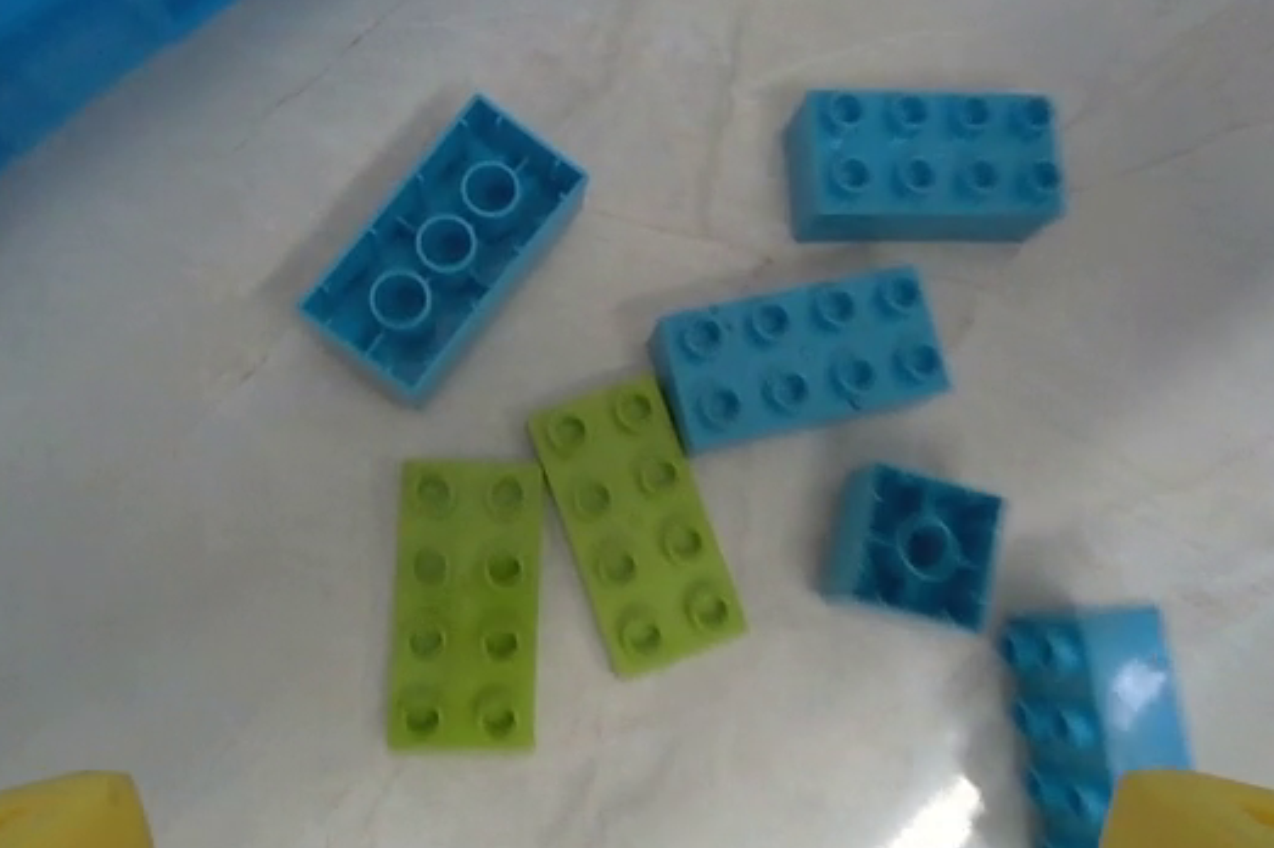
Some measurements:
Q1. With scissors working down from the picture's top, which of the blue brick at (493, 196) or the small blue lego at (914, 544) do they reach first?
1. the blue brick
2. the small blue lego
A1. 1

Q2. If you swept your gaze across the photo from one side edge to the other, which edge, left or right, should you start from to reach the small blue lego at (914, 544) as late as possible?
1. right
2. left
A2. 2

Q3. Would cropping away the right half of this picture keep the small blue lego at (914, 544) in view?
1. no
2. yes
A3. 1

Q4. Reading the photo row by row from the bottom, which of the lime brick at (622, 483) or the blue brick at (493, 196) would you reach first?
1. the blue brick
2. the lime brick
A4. 2

